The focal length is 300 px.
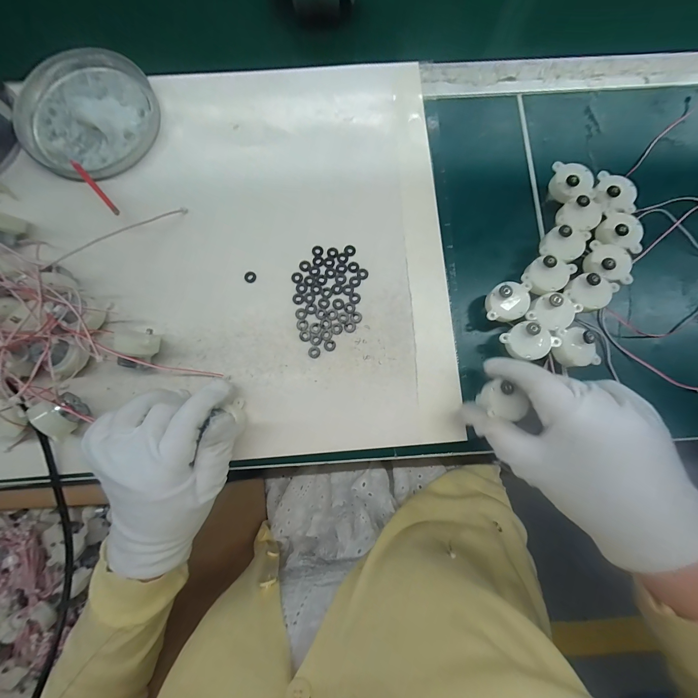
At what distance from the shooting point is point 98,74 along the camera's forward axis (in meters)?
0.30

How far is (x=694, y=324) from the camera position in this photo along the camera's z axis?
273 millimetres

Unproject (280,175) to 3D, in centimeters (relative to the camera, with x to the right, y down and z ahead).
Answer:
(-6.8, -17.2, 29.7)

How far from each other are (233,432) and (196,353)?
88 millimetres

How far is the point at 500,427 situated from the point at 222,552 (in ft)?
1.10

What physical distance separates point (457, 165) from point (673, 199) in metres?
0.20

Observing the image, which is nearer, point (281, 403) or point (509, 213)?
point (281, 403)

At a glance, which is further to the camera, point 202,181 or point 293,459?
point 202,181

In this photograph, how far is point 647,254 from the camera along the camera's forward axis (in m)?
0.28

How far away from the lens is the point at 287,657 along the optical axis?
0.18 m

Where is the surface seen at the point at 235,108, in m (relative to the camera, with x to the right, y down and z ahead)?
(-0.114, -0.241, 0.299)

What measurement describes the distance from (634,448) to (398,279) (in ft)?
0.66

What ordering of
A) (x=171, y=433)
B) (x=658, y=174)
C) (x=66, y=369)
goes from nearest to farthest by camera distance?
(x=171, y=433)
(x=66, y=369)
(x=658, y=174)

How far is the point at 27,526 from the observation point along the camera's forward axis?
39.8 centimetres

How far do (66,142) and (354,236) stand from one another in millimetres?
301

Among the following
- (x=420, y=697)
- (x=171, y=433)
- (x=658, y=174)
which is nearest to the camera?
(x=420, y=697)

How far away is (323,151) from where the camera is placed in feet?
0.97

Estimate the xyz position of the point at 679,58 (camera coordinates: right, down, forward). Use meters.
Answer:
(0.345, -0.302, 0.311)

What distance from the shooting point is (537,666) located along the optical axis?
0.17 m

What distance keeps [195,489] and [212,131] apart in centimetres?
33.1

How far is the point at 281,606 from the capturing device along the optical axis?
0.21 metres

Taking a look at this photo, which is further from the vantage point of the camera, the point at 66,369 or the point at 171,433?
the point at 66,369

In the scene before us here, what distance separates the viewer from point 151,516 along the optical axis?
20.9 centimetres
